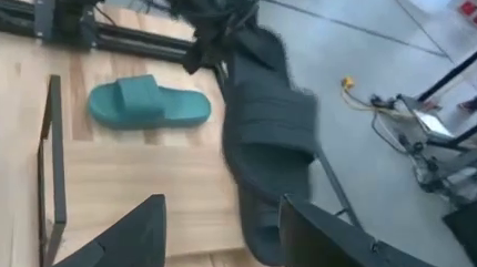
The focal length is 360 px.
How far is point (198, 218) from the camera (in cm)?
57.8
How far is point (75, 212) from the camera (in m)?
0.501
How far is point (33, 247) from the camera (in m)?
0.491
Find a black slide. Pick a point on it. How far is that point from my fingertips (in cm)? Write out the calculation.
Where the fingertips would meet: pixel (225, 206), depth: about 10.9 cm
Black slide: pixel (271, 112), depth: about 37.3 cm
Forward = object depth - fingertip depth = 37.3 - 10.9 = 26.4 cm
Right of the fingertips: about 7.3 cm
Down from the fingertips: about -5.2 cm
Distance = sqrt(forward^2 + right^2 + down^2) = sqrt(26.4^2 + 7.3^2 + (-5.2)^2) = 27.9 cm
